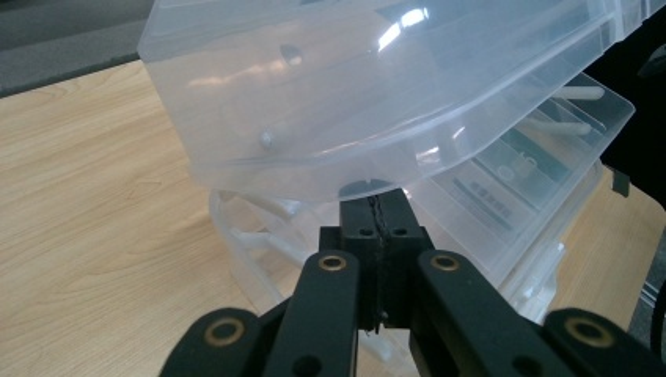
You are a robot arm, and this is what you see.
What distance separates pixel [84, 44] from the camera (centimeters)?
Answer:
131.4
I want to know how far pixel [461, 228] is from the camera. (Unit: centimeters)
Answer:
34.3
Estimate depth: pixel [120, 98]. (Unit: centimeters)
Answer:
39.0
